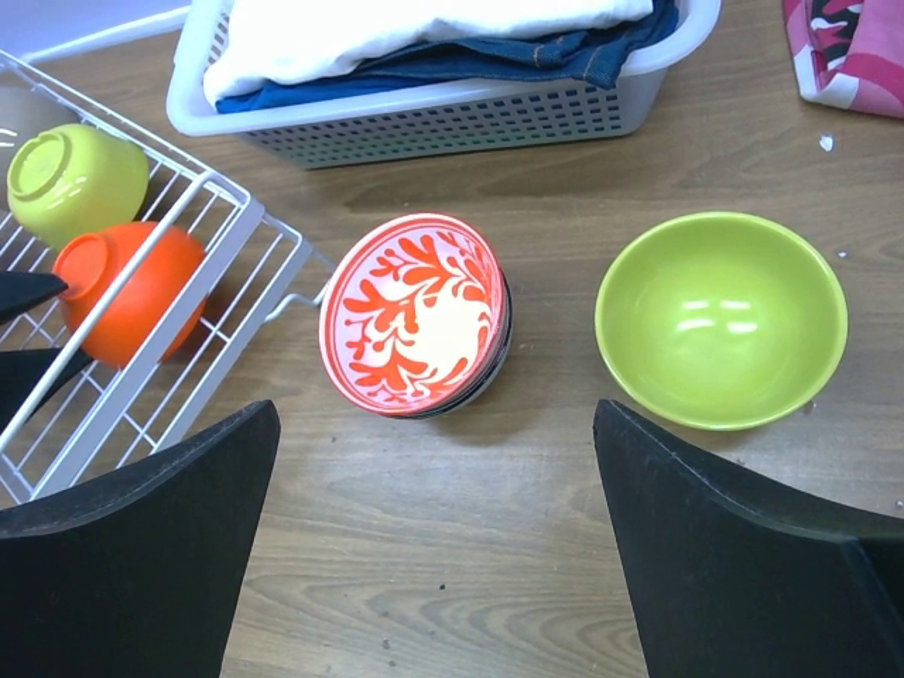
Say whether the red-patterned bowl seen at x=413, y=317 is left of the gripper. Yes or no?
yes
Say whether the orange bowl seen at x=92, y=260 is left of the gripper. Yes or no?
yes
Say whether the lime-green bowl seen at x=723, y=311 is left of the gripper. Yes or no?
no
Along the approach direction, how far is the lime-green bowl seen at x=723, y=311 past the fingertips?
121 millimeters
How far must the end effector move forward until its tips are level with the orange bowl seen at x=92, y=260?
190 millimeters
